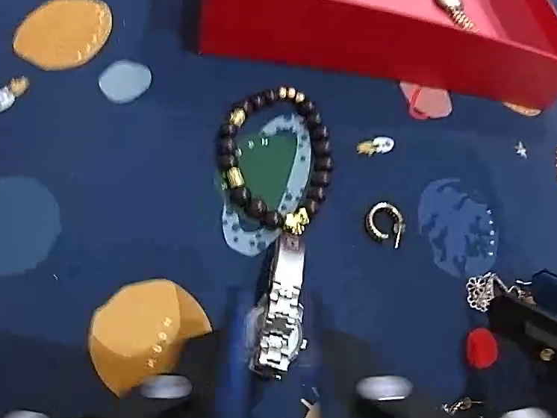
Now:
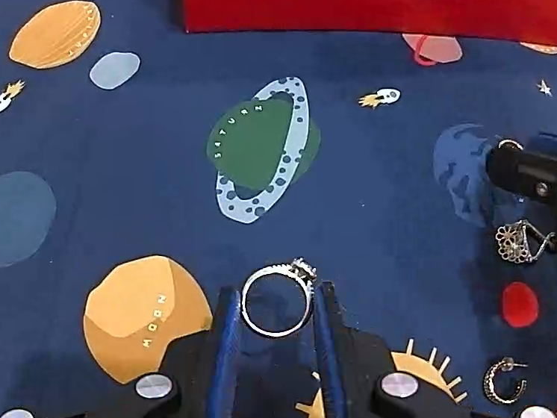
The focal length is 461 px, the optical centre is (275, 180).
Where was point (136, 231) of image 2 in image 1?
[141, 254]
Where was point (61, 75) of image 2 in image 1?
[69, 79]
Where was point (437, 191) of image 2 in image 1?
[420, 240]
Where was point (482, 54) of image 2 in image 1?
[469, 111]
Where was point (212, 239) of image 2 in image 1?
[216, 268]
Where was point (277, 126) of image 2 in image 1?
[281, 163]
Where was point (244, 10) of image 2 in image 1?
[260, 41]
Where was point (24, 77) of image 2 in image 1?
[29, 74]
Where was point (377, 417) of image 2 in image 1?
on the gripper
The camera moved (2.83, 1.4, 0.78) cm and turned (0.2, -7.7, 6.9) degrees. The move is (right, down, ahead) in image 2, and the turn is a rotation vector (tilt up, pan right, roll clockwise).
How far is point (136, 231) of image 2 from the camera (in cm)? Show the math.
Match in image 1: (141, 254)
Lens distortion: small
Without the rotation = (141, 254) rotated by (-0.2, 7.7, -6.9) degrees = (215, 265)
Shift in x = 215 - 136 = 79 px
Pixels from centre = 215 - 275 = -60 px
Depth = (focal length × move right - pixels from centre × move ahead) / shift = (461 × 2.83 - (-60) × 0.78) / 79 = (1304.63 - (-46.8)) / 79 = 1351.43 / 79 = 17.1 cm
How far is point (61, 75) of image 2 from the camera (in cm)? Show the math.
Match in image 1: (69, 79)
Lens distortion: too large to triangulate
Depth ≈ 20.1 cm
